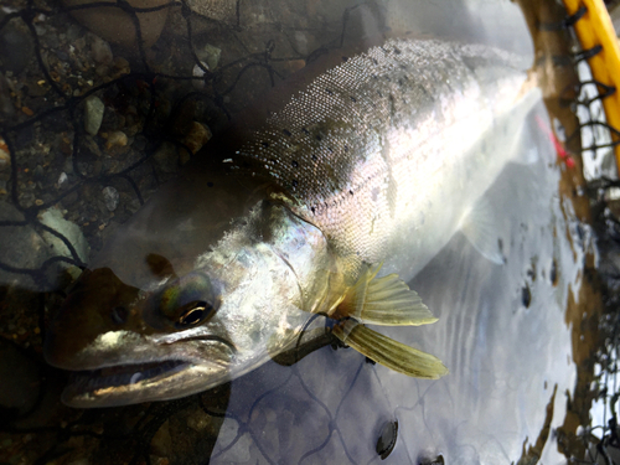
Of the pair the spot at pixel (278, 398) and the pebble at (65, 231), the one farther out is the spot at pixel (278, 398).
In camera coordinates, the wet stone at (93, 114) has a depth of 29cm.
In this image, the depth of the fish at (300, 226) is roughly 27cm.
The estimated distance from the wet stone at (93, 114) to the fish at (300, 226) is 16cm.
From the viewpoint of this photo, the spot at pixel (404, 308) is 29cm away.
Checking the spot at pixel (67, 75) against the spot at pixel (213, 279), the one with less depth is the spot at pixel (213, 279).
